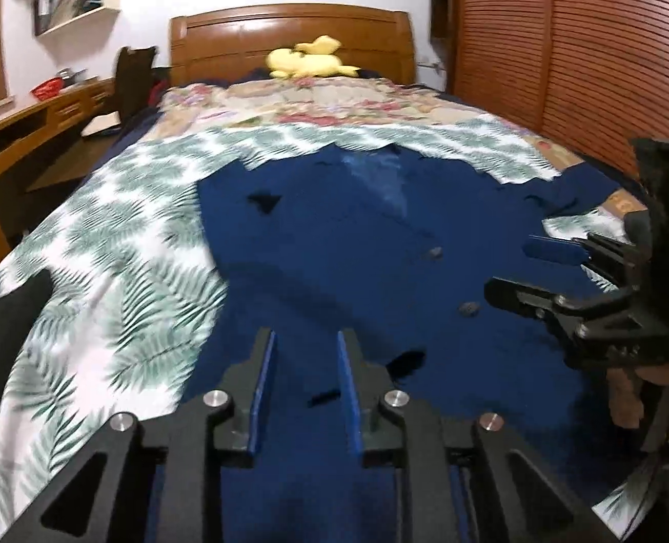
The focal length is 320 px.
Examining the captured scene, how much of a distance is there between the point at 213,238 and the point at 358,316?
193 millimetres

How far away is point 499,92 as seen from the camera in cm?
112.8

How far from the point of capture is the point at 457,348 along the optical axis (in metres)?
0.252

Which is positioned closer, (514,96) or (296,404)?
(296,404)

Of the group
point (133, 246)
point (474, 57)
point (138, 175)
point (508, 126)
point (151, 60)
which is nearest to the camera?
point (133, 246)

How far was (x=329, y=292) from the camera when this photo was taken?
0.306 m

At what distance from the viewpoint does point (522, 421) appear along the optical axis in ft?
0.612

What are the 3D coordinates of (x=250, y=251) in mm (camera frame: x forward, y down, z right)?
(345, -22, -94)

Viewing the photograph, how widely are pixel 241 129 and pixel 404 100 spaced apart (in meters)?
0.821

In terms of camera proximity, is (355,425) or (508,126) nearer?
(355,425)

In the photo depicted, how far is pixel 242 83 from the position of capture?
129.7 cm

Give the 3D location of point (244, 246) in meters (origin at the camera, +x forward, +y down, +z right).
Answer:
(0.350, -0.029, -0.103)

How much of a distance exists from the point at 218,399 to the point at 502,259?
14.60 inches

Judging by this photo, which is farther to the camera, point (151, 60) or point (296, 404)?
point (151, 60)

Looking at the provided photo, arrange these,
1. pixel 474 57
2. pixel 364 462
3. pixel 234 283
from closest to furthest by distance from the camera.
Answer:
pixel 364 462 < pixel 234 283 < pixel 474 57

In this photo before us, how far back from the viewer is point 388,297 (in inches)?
12.01

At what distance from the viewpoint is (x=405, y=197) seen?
48.3 cm

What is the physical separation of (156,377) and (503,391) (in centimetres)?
28.3

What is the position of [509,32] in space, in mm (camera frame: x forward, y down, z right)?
(910, -1014, 793)

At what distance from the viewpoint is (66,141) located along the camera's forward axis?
3.298 feet

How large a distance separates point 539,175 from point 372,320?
625 mm

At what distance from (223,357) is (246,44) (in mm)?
1793

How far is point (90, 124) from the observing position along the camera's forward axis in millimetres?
1085
